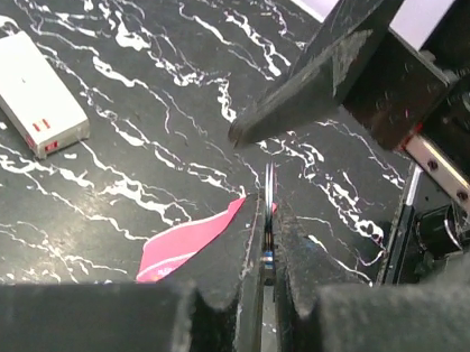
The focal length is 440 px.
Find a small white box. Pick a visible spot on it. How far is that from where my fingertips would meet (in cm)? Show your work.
Where the fingertips would meet: pixel (268, 203), depth ~ 14.9 cm
Small white box: pixel (33, 96), depth ~ 41.1 cm
Ahead = object depth - fingertip depth = 41.1 - 14.9 = 26.2 cm
Right of the fingertips ~ -22.4 cm
Down from the fingertips ~ -6.6 cm
Straight-line distance = sqrt(ahead**2 + right**2 + down**2) = sqrt(26.2**2 + (-22.4)**2 + (-6.6)**2) = 35.1 cm
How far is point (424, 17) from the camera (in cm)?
67.5
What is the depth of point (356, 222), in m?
0.566
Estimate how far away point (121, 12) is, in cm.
53.4
